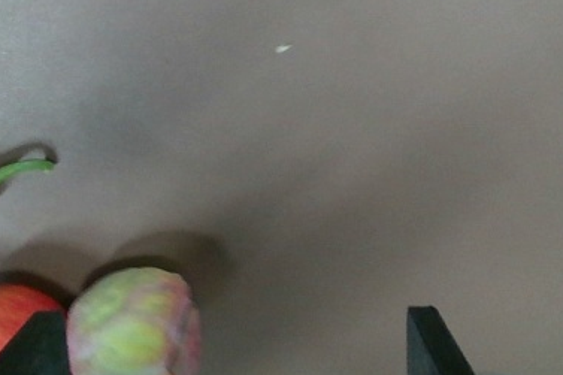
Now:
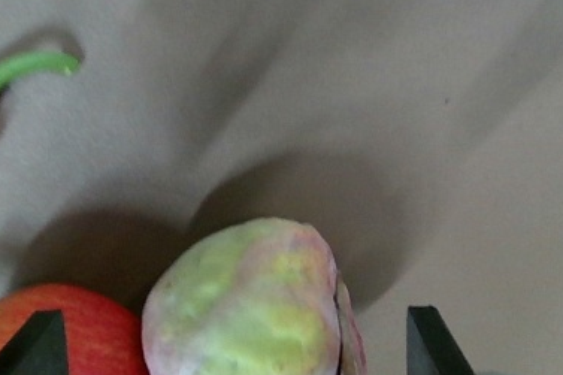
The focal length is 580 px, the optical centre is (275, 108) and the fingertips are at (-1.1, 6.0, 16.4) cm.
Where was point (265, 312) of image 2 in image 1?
[135, 326]
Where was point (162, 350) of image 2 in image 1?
[77, 337]
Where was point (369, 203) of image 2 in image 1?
[218, 265]
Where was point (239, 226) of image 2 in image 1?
[135, 270]
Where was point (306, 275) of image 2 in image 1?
[162, 308]
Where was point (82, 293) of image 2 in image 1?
[37, 294]
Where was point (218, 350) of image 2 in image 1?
[107, 343]
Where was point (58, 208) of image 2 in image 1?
[28, 238]
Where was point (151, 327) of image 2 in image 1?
[73, 324]
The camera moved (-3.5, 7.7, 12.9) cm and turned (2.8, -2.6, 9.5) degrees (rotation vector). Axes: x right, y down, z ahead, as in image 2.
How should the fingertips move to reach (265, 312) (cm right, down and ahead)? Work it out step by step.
Same point in image 1: (135, 326)
Lens distortion: small
Corrected for the turn = (135, 326) rotated by (-2.8, 2.6, -9.5) degrees = (200, 375)
Shift in x = 200 - 265 = -65 px
Pixels from centre = 200 - 275 = -75 px
Depth = (focal length * move right - pixels from centre * move ahead) / shift = (580 * (-3.5) - (-75) * 12.9) / (-65) = (-2030 - (-967.5)) / (-65) = -1062.5 / (-65) = 16.3 cm
Right of the camera = (x - centre x) * depth / focal length = (265 - 275) * 16.3 / 580 = -0.3 cm
Down from the camera = (y - centre y) * depth / focal length = (312 - 108) * 16.3 / 580 = 5.7 cm
From the fingertips = (right, down, depth) - fingertips = (-0.3, 5.7, 16.3) - (-1.1, 6.0, 16.4) = (0.8, -0.3, -0.1) cm
Is that point where the fingertips would close? yes
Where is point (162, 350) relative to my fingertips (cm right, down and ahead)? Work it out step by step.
Same point in image 1: (77, 337)
Lens distortion: small
Corrected for the turn = (77, 337) rotated by (-2.8, 2.6, -9.5) degrees = (145, 395)
Shift in y = 395 - 350 = 45 px
Pixels from centre = 395 - 108 = 287 px
Depth = (focal length * move down - pixels from centre * move ahead) / shift = (580 * 7.7 - 287 * 12.9) / 45 = (4466 - 3702.3) / 45 = 763.7 / 45 = 17.0 cm
Right of the camera = (x - centre x) * depth / focal length = (162 - 275) * 17.0 / 580 = -3.3 cm
Down from the camera = (y - centre y) * depth / focal length = (350 - 108) * 17.0 / 580 = 7.1 cm
From the fingertips = (right, down, depth) - fingertips = (-3.3, 7.1, 17.0) - (-1.1, 6.0, 16.4) = (-2.2, 1.1, 0.6) cm
Is that point where the fingertips would close? maybe
